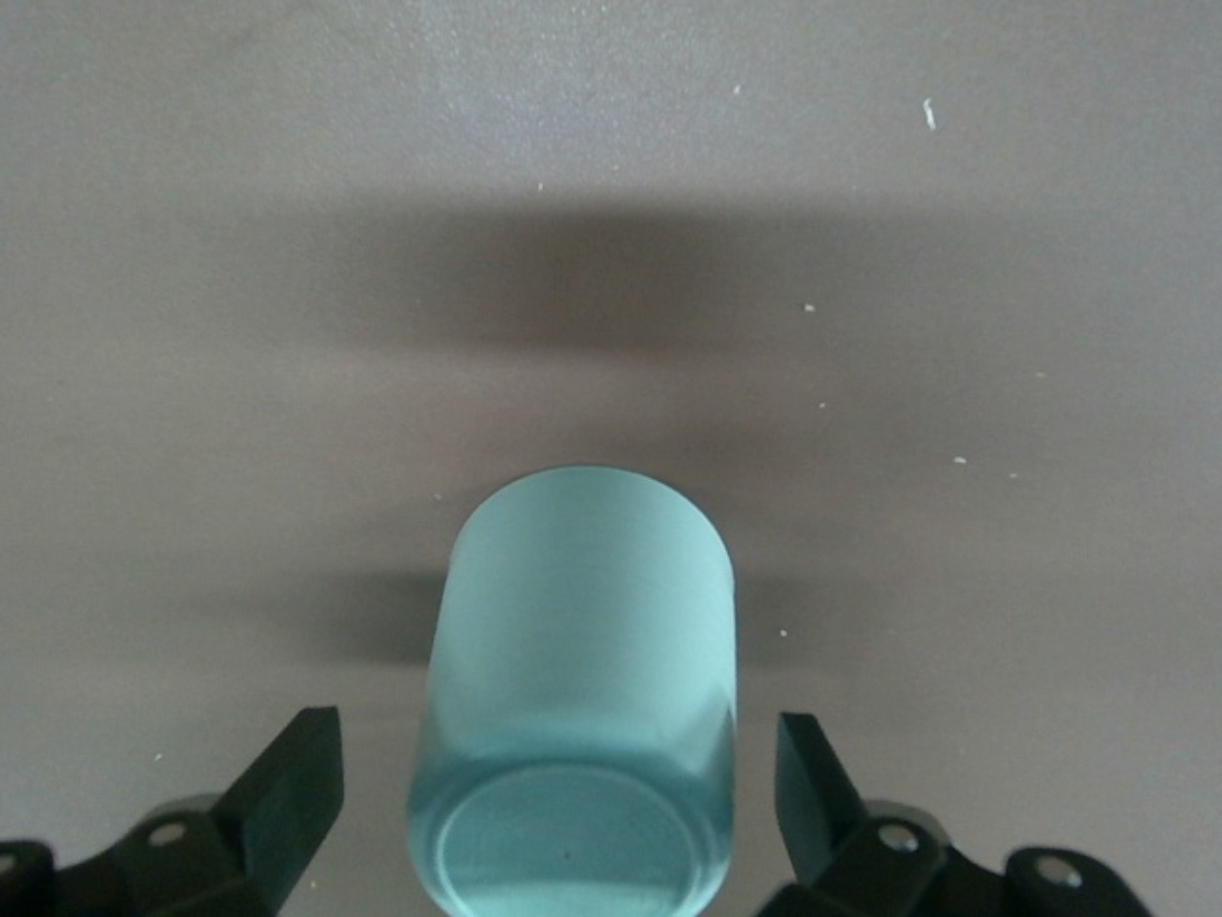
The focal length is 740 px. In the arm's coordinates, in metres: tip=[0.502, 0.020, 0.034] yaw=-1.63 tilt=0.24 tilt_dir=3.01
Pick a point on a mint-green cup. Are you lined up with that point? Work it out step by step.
Mint-green cup: at (575, 782)
Spot straight below the gripper: (576, 631)
Offset right in the image: about 0.006 m
Offset up in the image: about 0.030 m (as if seen from straight overhead; perspective puts the point's pixel below the landing spot)
Image right, in the arm's axes = (cos(yaw), sin(yaw)) = (cos(-1.63), sin(-1.63)) = (-0.059, -0.998)
Image up, in the arm's axes = (-sin(yaw), cos(yaw)) = (0.998, -0.059)
Move = offset right * image right + offset up * image up = 0.006 * (-0.059, -0.998) + 0.030 * (0.998, -0.059) = (0.030, -0.008) m
New position = tip + move = (0.502, 0.020) + (0.030, -0.008) = (0.532, 0.012) m
Distance to move = sqrt(0.030^2 + (-0.008)^2) = 0.031 m
Lined up (within 0.02 m)? 0.031 >= 0.02, so no
